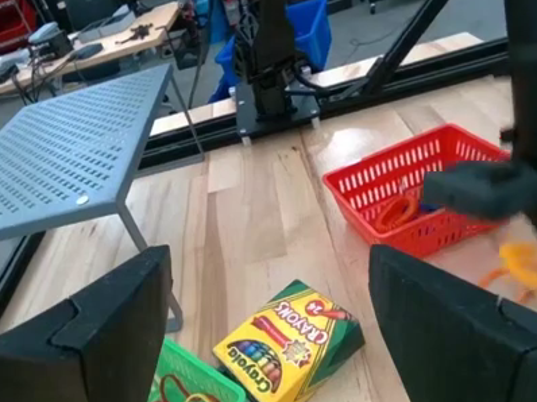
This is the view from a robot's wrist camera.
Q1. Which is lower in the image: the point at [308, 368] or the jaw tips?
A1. the point at [308, 368]

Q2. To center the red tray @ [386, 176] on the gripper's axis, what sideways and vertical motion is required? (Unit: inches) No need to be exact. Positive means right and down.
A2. +6, +3

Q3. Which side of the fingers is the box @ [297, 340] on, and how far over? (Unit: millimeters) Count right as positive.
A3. +39

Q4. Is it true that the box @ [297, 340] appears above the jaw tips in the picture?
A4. no

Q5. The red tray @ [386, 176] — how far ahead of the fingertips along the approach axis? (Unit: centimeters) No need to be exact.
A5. 34

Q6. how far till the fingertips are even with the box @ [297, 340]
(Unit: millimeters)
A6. 178

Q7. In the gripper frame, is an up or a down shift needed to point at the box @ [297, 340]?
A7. down

